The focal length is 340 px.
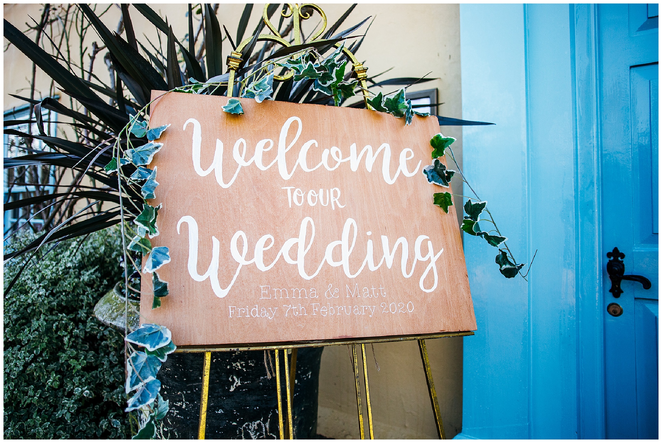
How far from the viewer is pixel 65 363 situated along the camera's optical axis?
4.28ft

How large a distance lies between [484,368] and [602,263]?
0.54 meters

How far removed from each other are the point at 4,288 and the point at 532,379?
7.04 feet

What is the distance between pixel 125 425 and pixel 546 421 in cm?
158

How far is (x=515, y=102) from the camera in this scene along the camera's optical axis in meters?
1.17

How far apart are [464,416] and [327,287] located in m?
0.86

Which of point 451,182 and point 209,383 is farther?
point 451,182

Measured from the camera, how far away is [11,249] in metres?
1.76

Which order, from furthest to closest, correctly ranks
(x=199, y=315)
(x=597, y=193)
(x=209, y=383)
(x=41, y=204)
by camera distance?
(x=41, y=204)
(x=597, y=193)
(x=209, y=383)
(x=199, y=315)

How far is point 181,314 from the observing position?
674 mm

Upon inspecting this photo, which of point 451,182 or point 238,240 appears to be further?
point 451,182

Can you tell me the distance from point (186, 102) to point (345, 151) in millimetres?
380

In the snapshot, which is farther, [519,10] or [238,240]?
[519,10]

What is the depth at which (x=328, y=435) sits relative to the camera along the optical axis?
63.5 inches

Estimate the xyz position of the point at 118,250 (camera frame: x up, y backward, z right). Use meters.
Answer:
(-0.13, -1.47, -0.92)

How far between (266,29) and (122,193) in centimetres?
144

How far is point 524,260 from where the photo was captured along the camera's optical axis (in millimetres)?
1154

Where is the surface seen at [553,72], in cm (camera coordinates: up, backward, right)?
(51, -117, 76)

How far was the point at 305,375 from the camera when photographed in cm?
113

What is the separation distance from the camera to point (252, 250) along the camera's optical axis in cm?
74

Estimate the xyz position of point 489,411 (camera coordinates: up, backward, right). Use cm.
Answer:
(-66, -118, 55)

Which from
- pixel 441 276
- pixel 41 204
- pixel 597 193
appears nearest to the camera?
pixel 441 276

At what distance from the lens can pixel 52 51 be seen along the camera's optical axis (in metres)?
2.45
